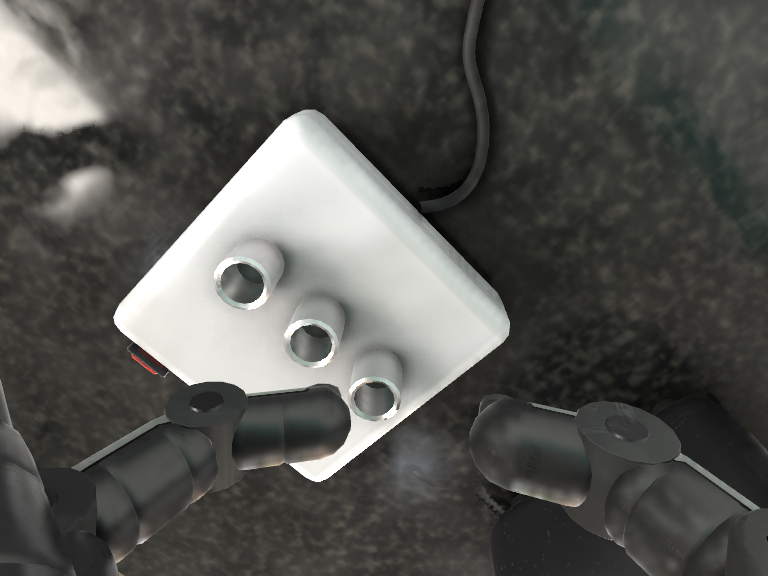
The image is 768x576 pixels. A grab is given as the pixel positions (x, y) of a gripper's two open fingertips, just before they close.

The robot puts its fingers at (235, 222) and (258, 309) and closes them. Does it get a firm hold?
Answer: Yes

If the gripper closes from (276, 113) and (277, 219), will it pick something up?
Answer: No

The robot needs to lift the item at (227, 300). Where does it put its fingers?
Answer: [[192, 265], [318, 266]]

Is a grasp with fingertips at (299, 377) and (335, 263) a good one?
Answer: Yes

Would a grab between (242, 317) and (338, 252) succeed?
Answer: No

